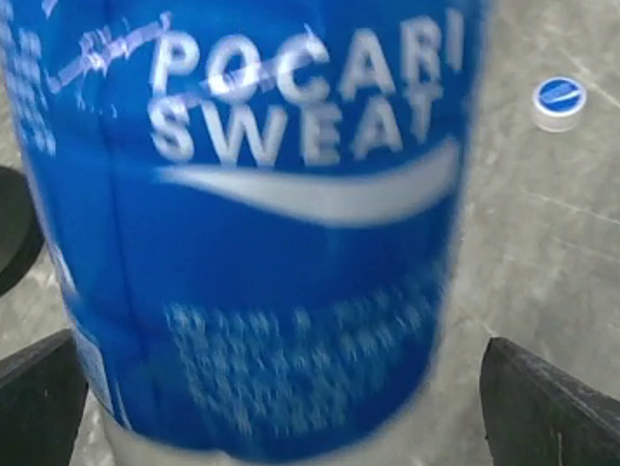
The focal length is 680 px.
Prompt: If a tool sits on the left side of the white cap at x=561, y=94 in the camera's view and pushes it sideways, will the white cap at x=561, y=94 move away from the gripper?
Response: Yes.

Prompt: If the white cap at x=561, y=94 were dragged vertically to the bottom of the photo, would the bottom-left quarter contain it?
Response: No.

